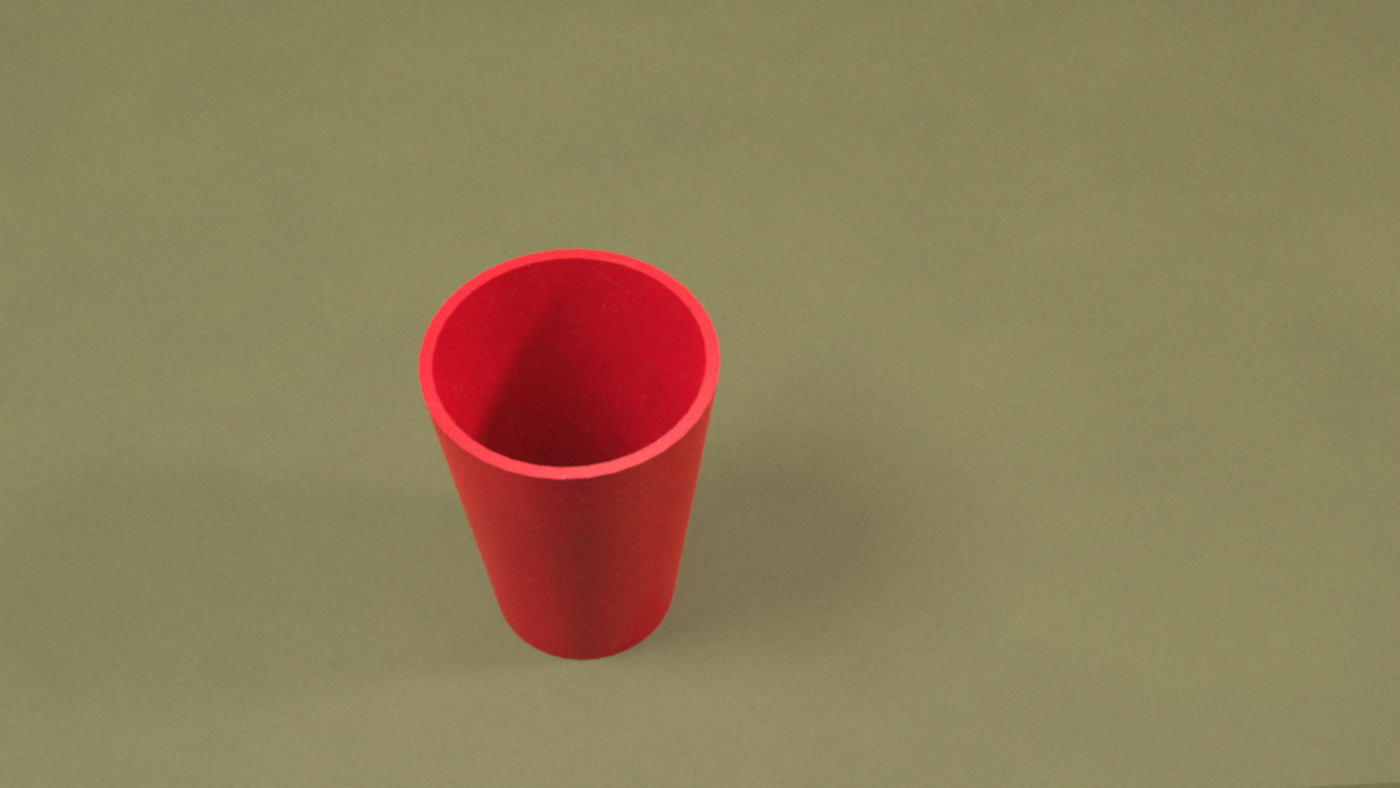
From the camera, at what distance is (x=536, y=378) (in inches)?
17.21

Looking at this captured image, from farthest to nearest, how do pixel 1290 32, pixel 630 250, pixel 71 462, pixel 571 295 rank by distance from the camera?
pixel 1290 32
pixel 630 250
pixel 71 462
pixel 571 295

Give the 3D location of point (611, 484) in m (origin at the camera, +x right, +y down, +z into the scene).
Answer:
(-0.019, 0.020, 0.377)

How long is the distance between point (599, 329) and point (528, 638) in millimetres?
85

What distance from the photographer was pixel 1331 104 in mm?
591

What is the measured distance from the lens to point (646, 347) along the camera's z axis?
0.43 metres

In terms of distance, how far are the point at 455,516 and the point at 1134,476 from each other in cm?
19.1

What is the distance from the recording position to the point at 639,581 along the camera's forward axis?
16.66 inches

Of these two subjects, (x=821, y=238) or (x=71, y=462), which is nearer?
(x=71, y=462)

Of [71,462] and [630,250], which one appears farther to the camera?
[630,250]

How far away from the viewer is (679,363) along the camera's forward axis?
418 mm

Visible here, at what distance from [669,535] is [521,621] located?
2.07 inches

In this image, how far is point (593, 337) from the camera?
0.43 meters

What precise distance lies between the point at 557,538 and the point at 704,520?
9.1 centimetres

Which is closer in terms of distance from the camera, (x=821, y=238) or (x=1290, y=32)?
(x=821, y=238)

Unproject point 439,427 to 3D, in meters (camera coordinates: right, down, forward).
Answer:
(-0.057, 0.007, 0.382)

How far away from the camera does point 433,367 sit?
393 mm

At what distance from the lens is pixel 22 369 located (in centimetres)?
51.0

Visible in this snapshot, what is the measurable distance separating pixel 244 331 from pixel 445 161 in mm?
92

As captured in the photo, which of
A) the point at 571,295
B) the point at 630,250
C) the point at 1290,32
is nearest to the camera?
the point at 571,295

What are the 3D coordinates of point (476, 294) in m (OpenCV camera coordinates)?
(-0.053, -0.023, 0.407)

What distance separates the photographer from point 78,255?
539 millimetres

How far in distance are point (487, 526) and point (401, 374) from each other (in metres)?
0.12
